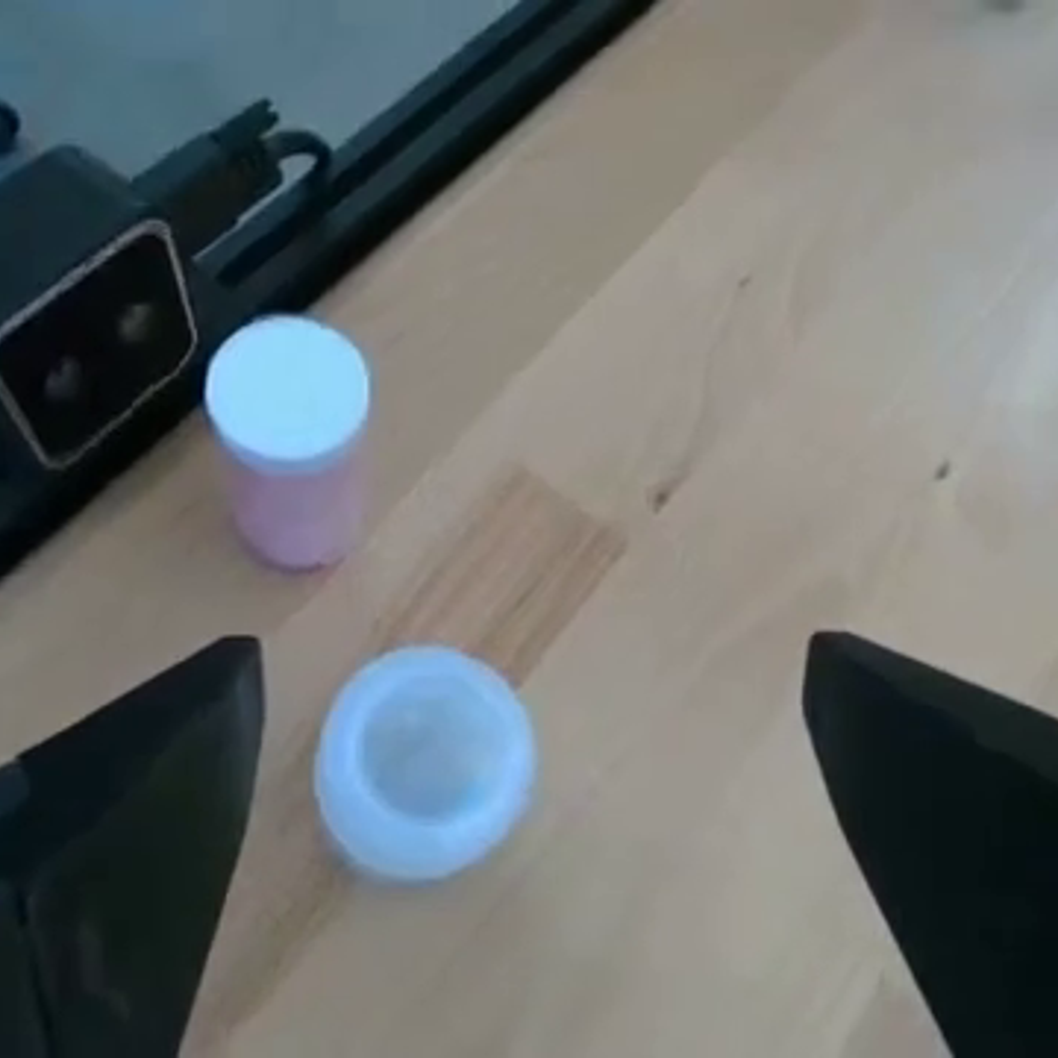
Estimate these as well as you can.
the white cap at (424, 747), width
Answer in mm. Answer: 32 mm
